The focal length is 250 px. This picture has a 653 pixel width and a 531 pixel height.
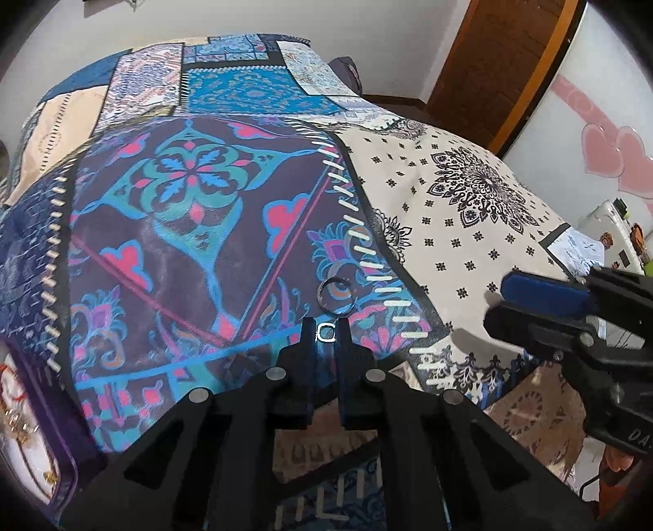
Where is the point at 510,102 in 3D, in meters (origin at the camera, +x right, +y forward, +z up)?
(1.152, 1.010, 1.009)

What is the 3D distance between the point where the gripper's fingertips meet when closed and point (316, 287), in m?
0.023

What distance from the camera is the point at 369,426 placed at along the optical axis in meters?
0.065

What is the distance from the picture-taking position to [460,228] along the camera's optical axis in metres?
0.153

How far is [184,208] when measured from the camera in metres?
0.114

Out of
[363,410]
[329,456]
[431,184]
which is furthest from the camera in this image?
[431,184]

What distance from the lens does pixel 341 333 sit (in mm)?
104

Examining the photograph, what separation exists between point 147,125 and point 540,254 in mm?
305

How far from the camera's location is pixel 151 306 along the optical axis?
0.317ft

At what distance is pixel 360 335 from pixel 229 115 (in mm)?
203

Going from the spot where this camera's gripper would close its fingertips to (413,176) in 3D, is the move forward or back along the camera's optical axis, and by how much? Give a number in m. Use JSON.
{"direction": "forward", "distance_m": 0.049}

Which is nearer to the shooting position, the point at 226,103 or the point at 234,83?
the point at 226,103

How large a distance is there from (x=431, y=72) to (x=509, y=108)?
76.5 cm

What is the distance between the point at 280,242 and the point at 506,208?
0.162 metres

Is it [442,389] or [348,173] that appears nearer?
[442,389]

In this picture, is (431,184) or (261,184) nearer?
(261,184)

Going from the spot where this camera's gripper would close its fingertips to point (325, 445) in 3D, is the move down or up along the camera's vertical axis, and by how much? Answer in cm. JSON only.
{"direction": "down", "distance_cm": 4.5}

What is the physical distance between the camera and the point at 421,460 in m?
0.041

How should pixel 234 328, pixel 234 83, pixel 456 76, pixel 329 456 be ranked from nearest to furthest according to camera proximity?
pixel 329 456, pixel 234 328, pixel 234 83, pixel 456 76

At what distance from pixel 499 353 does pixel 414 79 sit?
6.981ft

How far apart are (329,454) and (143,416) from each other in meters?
0.084

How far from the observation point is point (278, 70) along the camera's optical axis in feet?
1.326

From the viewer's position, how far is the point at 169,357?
0.301 ft

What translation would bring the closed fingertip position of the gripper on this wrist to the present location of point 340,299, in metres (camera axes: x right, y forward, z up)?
(0.007, 0.002, 0.015)

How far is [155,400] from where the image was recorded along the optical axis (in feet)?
0.258

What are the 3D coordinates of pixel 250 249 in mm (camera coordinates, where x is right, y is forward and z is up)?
(-39, 122, 7)

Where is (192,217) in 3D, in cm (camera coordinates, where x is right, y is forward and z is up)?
(-7.0, 11.4, 2.3)
